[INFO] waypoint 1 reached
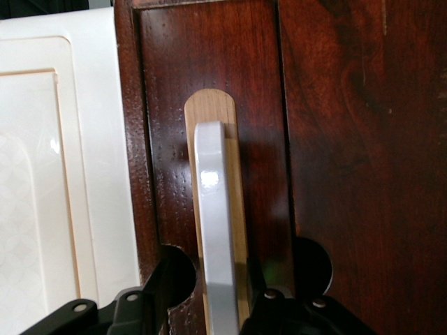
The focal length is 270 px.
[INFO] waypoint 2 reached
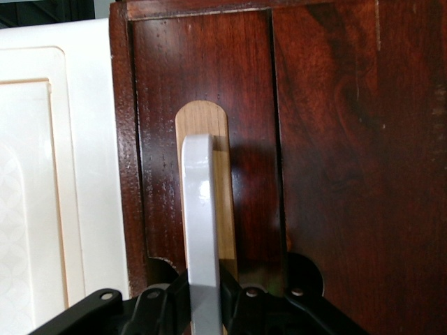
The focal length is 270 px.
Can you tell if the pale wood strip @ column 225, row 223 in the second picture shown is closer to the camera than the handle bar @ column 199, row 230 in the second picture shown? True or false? False.
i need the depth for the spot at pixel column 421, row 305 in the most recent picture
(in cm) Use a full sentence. The spot at pixel column 421, row 305 in the most recent picture is at a depth of 15.3 cm.
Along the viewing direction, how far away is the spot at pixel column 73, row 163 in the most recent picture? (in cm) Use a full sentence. The spot at pixel column 73, row 163 in the most recent picture is at a depth of 16.3 cm.
